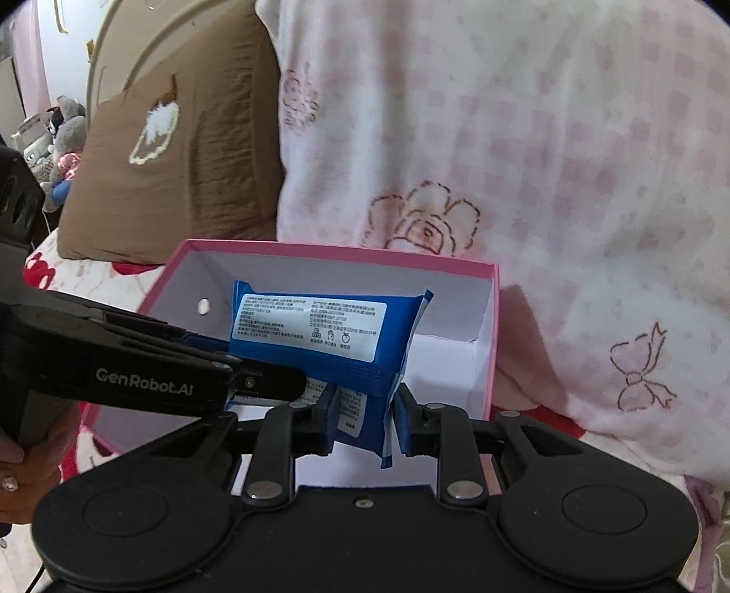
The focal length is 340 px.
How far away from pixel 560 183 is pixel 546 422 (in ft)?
0.630

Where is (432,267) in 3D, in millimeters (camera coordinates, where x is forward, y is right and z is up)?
(240, 49, 34)

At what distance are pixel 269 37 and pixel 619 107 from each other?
348 millimetres

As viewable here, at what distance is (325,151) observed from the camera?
10.73 inches

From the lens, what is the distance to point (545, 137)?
0.176 meters

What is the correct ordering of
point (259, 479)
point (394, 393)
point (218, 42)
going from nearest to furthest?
point (259, 479), point (394, 393), point (218, 42)

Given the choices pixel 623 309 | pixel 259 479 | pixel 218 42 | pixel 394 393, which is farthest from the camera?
pixel 218 42

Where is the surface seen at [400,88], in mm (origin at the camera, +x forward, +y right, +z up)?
(211, 27, 168)

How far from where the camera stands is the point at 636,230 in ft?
0.541

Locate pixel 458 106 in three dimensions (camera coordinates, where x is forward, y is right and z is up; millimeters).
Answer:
(198, 66, 146)

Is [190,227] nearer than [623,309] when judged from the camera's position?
No

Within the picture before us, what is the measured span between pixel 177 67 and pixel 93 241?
352 millimetres

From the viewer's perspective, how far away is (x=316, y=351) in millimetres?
143

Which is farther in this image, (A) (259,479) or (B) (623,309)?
(B) (623,309)

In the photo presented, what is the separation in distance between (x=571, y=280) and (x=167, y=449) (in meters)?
0.249

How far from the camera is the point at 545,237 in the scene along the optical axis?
214 millimetres

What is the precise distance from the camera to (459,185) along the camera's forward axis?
0.233 m

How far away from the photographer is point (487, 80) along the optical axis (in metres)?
0.176

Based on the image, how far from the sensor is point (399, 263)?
245mm

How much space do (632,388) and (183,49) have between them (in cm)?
63.7

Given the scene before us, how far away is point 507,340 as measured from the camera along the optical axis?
0.260 m

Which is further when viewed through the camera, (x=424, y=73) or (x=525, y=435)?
(x=424, y=73)

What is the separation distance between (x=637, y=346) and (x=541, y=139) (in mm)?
157
